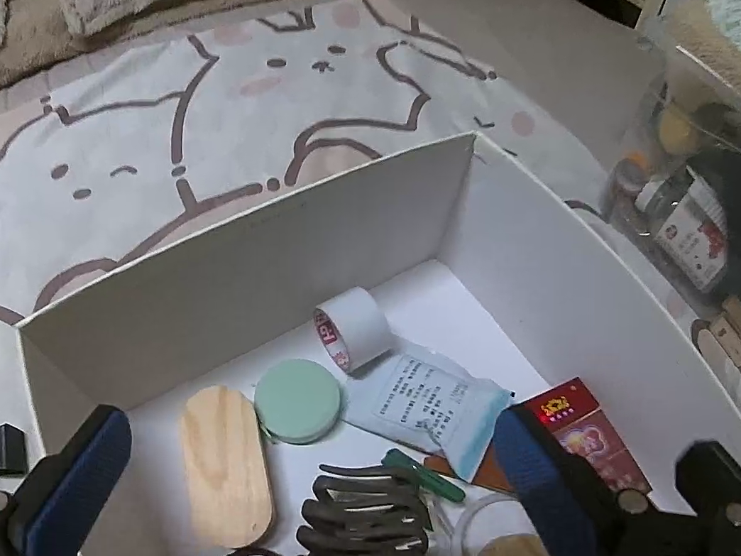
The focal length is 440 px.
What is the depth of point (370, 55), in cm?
48.0
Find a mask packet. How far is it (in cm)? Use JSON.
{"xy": [430, 407], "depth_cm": 22.7}
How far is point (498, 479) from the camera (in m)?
0.216
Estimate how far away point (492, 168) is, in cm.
22.8
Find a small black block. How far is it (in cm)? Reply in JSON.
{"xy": [5, 448], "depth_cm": 20.3}
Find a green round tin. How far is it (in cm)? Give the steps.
Pixel: (299, 402)
Opposite edges: (267, 432), (329, 370)
Size in pixels = sqrt((329 - 267)**2 + (432 - 370)**2) = 88 px
Real size ~ 5.0 cm
Distance = focal length * real size / size in pixels = 440 * 5.0 / 88 = 25.0 cm
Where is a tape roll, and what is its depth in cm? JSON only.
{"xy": [353, 327], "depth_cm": 23.6}
